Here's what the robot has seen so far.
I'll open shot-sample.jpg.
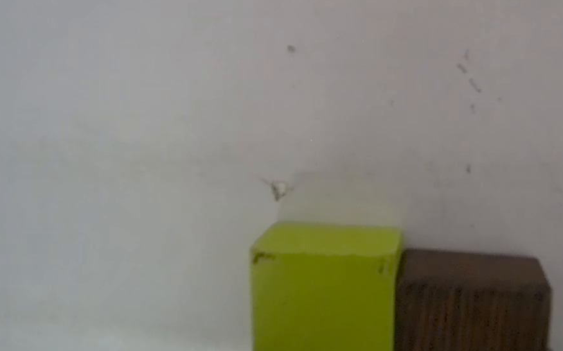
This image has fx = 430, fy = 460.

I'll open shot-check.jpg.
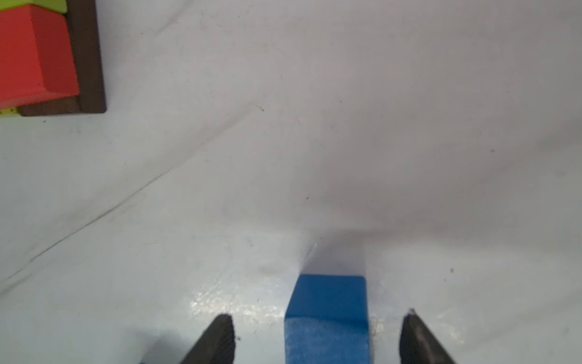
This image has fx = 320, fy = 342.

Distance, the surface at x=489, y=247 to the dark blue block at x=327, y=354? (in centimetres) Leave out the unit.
7.5

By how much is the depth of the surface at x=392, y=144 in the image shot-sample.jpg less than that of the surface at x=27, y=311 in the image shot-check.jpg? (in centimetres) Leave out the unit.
8.9

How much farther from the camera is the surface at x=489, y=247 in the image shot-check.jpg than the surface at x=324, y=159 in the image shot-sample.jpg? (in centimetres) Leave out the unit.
2.9

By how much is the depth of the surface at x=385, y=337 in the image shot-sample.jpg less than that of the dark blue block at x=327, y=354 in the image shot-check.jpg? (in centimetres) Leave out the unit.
3.1

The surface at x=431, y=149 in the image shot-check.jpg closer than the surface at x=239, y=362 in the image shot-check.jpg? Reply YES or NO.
YES.

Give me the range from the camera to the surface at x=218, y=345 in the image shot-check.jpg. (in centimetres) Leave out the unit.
8.6

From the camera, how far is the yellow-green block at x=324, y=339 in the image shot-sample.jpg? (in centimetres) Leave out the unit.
9.0

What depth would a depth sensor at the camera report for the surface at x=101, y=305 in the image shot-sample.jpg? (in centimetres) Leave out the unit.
12.6

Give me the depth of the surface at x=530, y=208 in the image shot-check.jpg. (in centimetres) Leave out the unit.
12.1

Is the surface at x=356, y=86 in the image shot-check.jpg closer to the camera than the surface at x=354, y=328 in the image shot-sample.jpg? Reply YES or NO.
NO.

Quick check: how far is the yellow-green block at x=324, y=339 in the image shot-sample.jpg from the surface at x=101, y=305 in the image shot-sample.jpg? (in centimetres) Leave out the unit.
6.3

